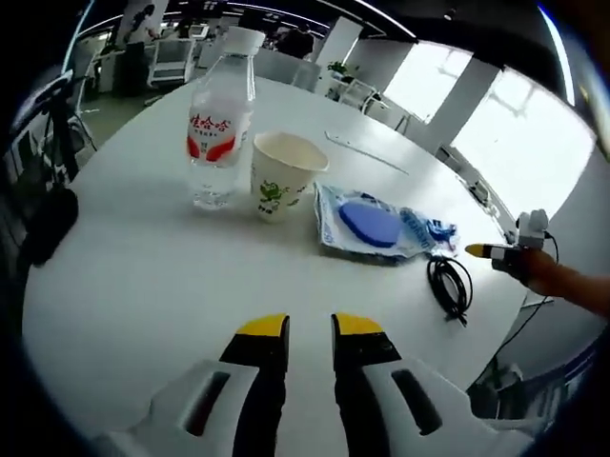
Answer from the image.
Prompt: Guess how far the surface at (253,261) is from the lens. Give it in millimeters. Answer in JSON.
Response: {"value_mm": 181}

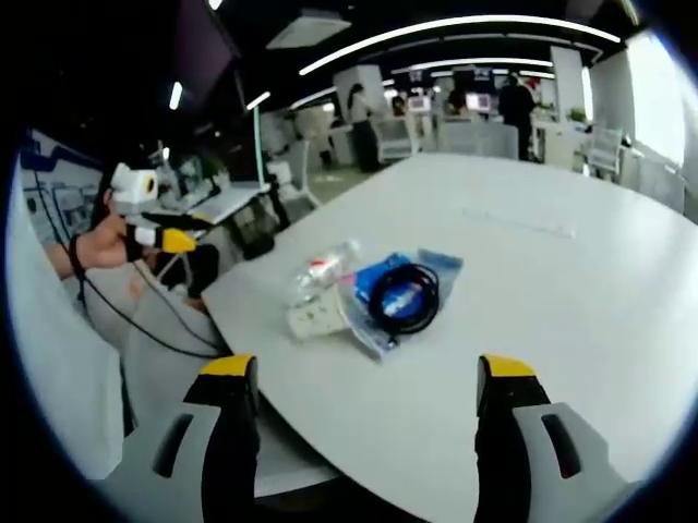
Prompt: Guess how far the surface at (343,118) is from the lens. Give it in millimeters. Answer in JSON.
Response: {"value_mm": 3920}

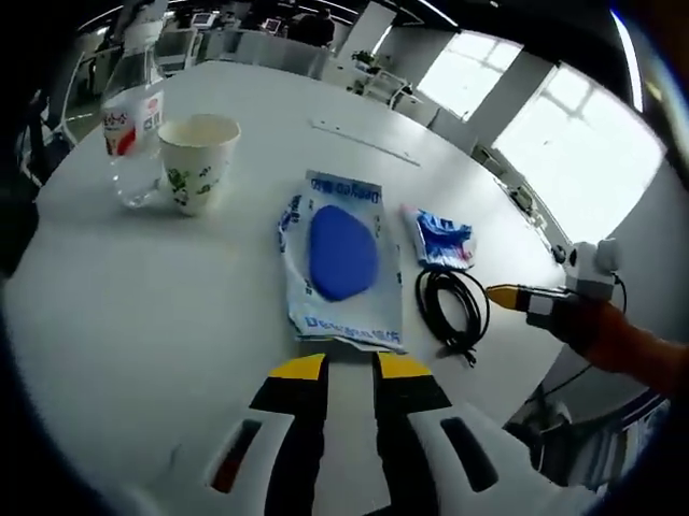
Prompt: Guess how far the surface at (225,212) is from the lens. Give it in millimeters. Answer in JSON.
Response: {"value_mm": 196}

